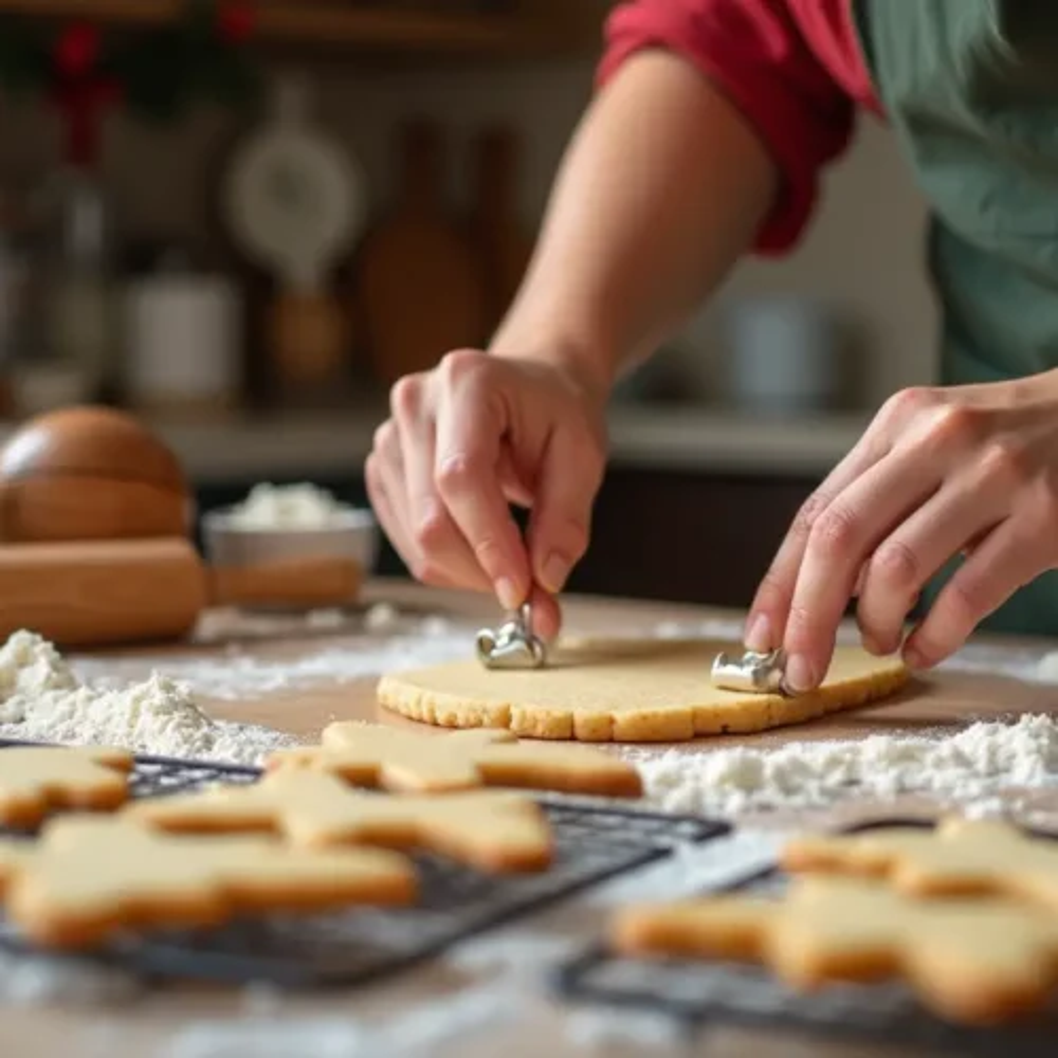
- Next, the distance between the rolled cookie dough @ <627, 695> and the gingerbread man cookie @ <365, 819>.
- 0.9 ft
- The gingerbread man cookie @ <365, 819> — depth?
- 3.6 ft
- I'm curious how long the rolled cookie dough is.
- 0.7 ft
- Along the viewing direction, how far away is the rolled cookie dough?
- 4.5 ft
